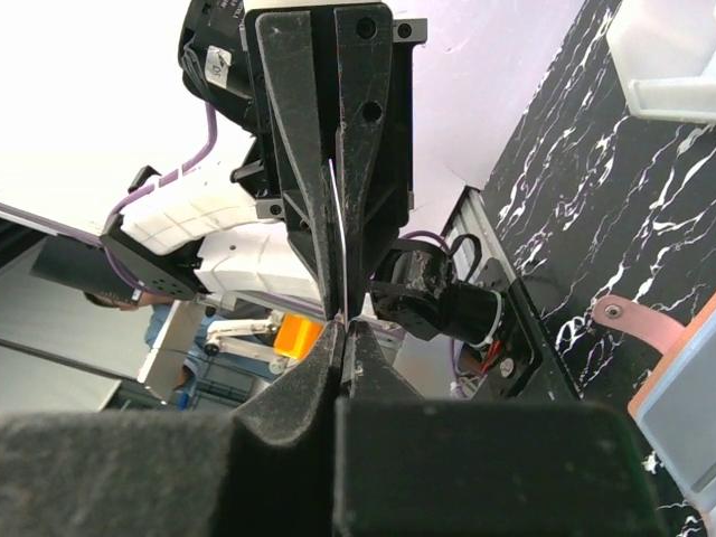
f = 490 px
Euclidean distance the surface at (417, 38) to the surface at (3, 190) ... 33.1 inches
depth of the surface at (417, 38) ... 8.2 inches
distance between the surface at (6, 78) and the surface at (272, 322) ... 35.3 inches
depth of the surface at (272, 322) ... 57.2 inches
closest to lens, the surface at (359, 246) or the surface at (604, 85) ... the surface at (359, 246)
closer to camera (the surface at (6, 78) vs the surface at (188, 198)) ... the surface at (188, 198)
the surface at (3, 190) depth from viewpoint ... 31.4 inches
